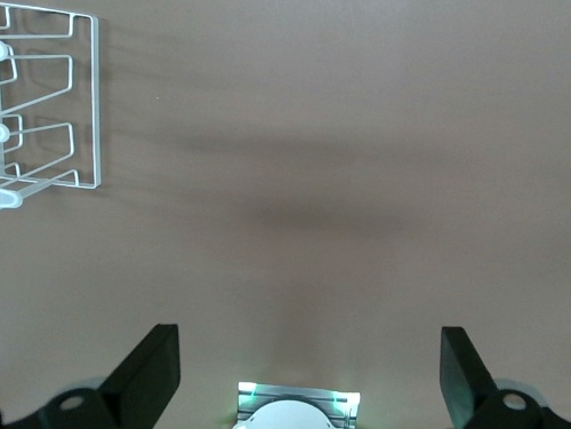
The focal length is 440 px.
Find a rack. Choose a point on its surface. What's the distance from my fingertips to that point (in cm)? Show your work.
Where the fingertips would meet: at (312, 332), depth ≈ 16.4 cm
Rack: at (33, 48), depth ≈ 56.0 cm
Ahead = object depth - fingertip depth = 56.0 - 16.4 = 39.6 cm
Right of the fingertips ≈ -38.2 cm
Down from the fingertips ≈ -21.1 cm
Straight-line distance = sqrt(ahead^2 + right^2 + down^2) = sqrt(39.6^2 + (-38.2)^2 + (-21.1)^2) = 58.9 cm
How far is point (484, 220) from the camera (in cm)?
62.8
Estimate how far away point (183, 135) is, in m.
0.592
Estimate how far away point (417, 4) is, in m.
0.545
